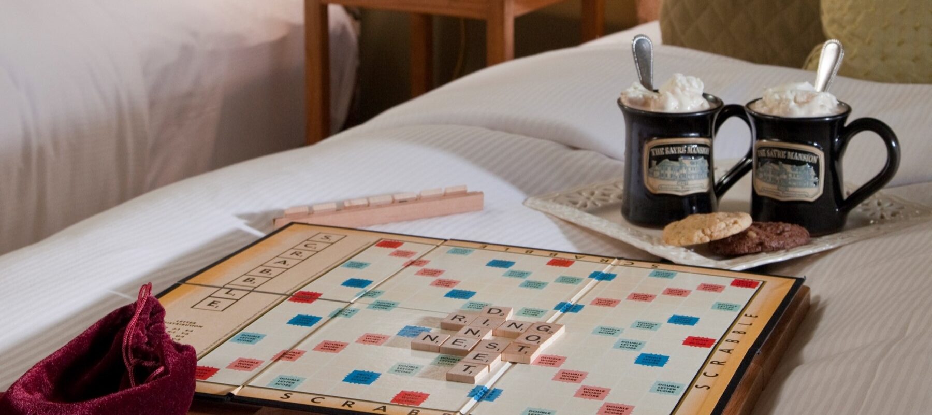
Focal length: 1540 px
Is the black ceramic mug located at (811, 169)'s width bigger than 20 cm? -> No.
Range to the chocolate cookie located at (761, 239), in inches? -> 47.3 in.
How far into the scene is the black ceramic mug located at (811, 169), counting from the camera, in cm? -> 123.7 cm.
